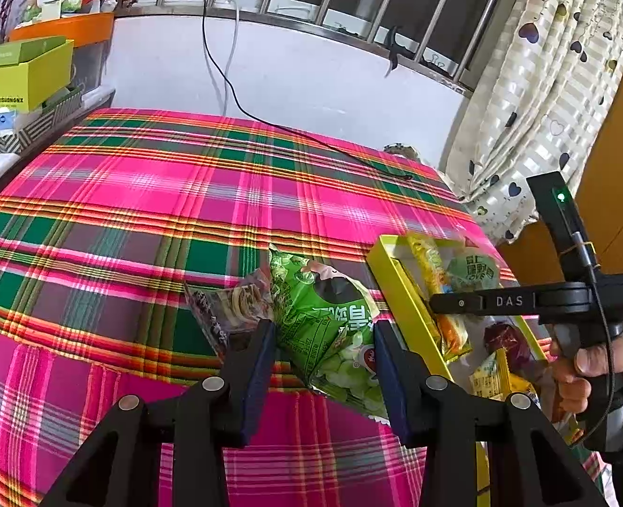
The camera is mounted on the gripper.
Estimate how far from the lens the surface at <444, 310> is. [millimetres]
227mm

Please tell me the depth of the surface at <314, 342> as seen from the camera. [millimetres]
114mm

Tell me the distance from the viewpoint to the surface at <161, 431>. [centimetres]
6.3cm

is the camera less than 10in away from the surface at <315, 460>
yes

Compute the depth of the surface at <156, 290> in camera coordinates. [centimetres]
20.6cm

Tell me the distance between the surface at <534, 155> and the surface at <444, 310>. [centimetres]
81.0cm

